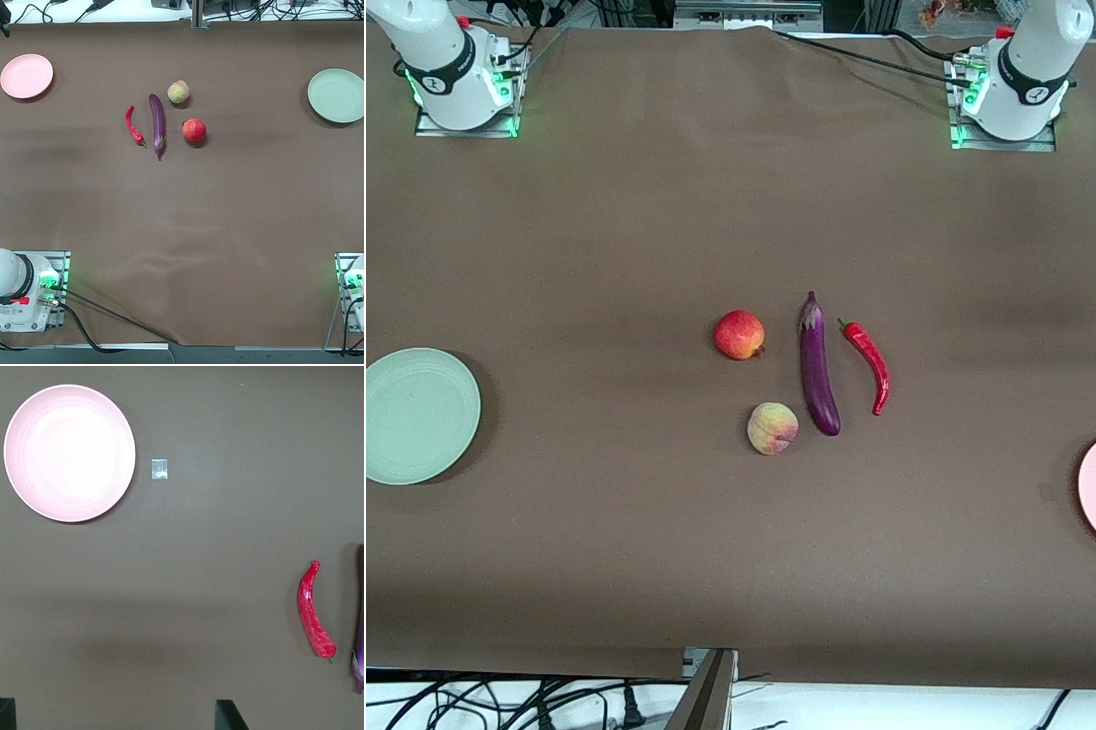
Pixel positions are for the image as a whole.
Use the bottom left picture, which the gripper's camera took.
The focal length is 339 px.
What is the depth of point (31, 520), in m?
0.540
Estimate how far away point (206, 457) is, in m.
0.519
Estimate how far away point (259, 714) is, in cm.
57.9
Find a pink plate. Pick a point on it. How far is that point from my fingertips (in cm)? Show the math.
Where the fingertips would meet: pixel (116, 706), depth ≈ 16.4 cm
Pink plate: pixel (70, 453), depth ≈ 51.8 cm
Forward = object depth − fingertip depth = 51.8 − 16.4 = 35.4 cm
Right of the fingertips ≈ -9.4 cm
Down from the fingertips ≈ -25.5 cm
Total distance = √(forward² + right² + down²) = √(35.4² + (-9.4)² + (-25.5)²) = 44.6 cm
